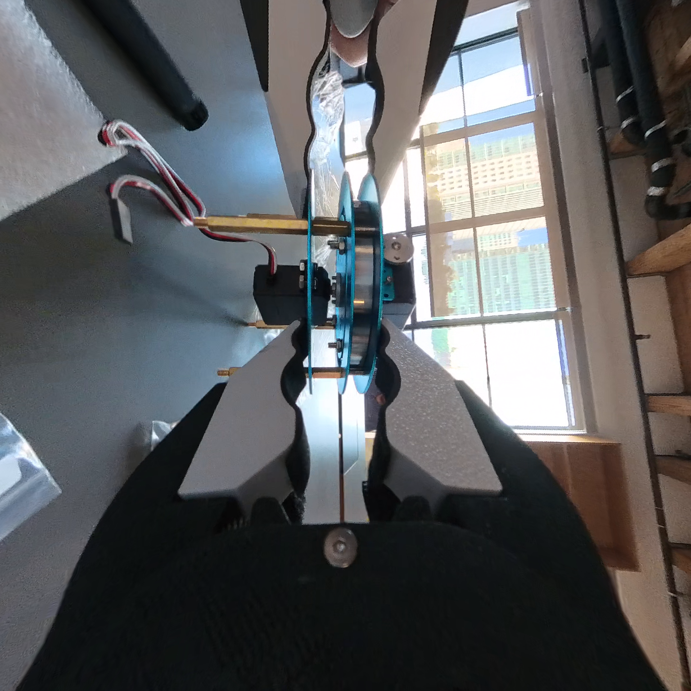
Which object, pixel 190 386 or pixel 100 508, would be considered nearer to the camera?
pixel 100 508

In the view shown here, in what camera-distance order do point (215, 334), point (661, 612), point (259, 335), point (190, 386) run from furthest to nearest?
point (661, 612) > point (259, 335) > point (215, 334) > point (190, 386)

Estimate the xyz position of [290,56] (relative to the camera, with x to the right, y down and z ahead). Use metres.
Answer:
(-0.025, -0.130, 0.130)

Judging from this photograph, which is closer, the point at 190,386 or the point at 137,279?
the point at 137,279

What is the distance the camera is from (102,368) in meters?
0.11

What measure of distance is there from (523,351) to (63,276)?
3.69 meters

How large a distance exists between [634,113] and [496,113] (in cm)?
163.2

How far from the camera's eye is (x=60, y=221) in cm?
10.3

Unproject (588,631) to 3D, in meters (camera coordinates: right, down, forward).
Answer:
(0.036, 0.042, 0.043)

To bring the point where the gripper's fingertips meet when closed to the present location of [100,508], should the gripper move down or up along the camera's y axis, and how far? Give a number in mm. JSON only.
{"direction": "down", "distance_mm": 75}

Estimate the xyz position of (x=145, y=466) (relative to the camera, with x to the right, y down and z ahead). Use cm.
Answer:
(-4.7, 2.8, 6.8)

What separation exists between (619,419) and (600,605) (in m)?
3.61

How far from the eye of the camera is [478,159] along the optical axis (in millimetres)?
3566

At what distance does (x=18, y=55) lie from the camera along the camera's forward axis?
8.6cm

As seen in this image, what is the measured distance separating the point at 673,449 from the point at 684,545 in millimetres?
767

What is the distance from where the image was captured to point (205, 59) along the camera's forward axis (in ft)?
0.60

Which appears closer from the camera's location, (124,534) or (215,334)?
(124,534)

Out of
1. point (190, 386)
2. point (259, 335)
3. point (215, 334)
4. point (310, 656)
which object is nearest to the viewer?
point (310, 656)

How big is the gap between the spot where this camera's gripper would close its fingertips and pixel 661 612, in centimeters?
402.1

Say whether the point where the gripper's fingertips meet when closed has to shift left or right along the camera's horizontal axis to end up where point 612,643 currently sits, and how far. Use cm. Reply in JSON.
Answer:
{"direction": "right", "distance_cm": 4.1}

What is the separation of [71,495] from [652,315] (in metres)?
3.88

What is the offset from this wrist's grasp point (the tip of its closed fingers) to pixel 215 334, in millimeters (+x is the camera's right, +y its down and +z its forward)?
(-78, 7, 24)

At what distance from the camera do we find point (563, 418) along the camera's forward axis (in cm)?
298.3

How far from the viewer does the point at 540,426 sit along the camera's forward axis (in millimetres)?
3045

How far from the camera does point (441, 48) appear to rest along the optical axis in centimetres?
13.1

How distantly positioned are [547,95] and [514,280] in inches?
81.30

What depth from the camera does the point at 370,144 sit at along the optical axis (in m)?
0.15
